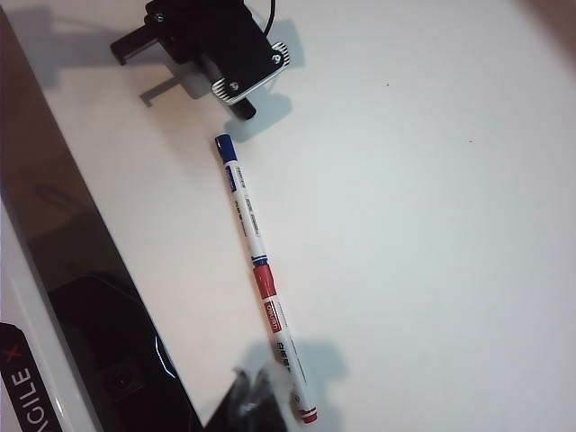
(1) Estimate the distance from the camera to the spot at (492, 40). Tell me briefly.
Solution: Its depth is about 53.7 cm.
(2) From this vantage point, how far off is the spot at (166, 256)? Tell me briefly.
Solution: Its depth is about 40.0 cm.
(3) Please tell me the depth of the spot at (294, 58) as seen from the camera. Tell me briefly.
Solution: Its depth is about 48.8 cm.
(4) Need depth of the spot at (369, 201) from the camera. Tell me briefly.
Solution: It's about 44.8 cm away.
